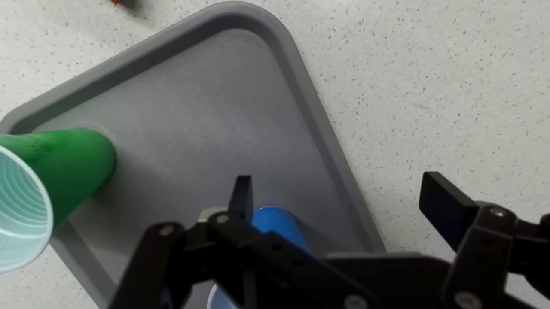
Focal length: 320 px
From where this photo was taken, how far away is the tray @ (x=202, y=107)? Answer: The camera is 11.6 inches from the tray @ (x=202, y=107).
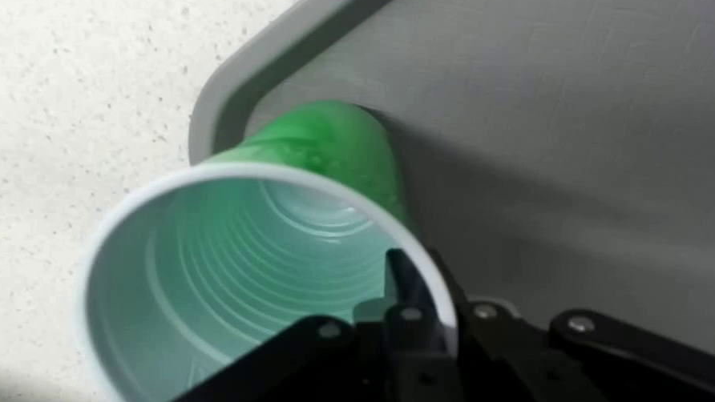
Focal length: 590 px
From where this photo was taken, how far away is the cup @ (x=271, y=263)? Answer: The camera is 8.5 inches from the cup @ (x=271, y=263).
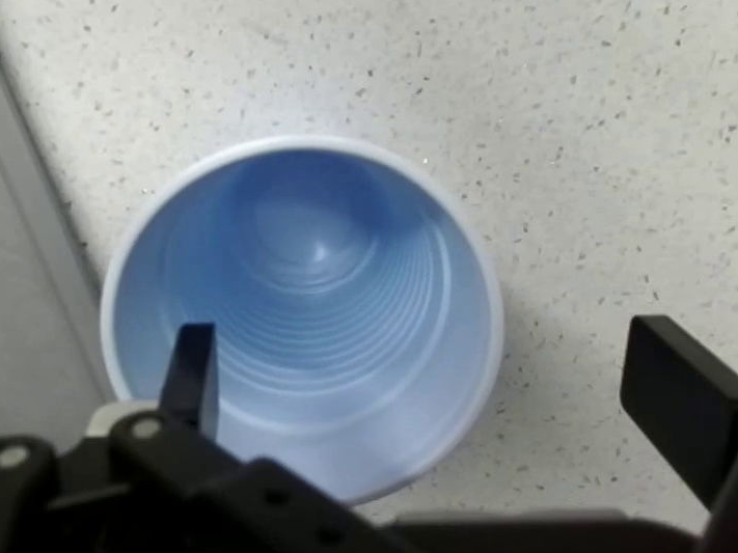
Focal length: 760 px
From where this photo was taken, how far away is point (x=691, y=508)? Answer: The camera is 12.9 inches from point (x=691, y=508).
